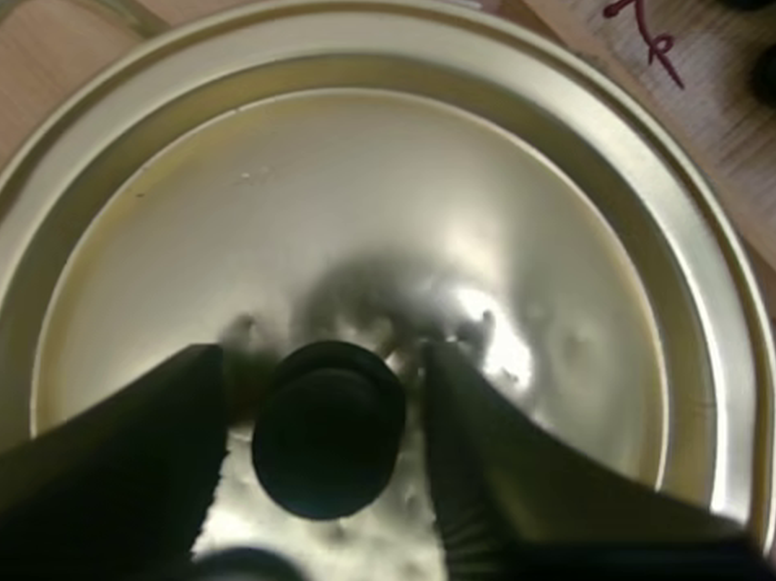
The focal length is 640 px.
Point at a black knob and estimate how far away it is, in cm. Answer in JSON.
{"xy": [327, 428], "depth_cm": 10.3}
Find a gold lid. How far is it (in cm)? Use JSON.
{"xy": [348, 196], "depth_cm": 13.6}
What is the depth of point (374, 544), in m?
0.12
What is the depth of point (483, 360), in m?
0.13
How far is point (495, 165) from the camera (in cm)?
13.5
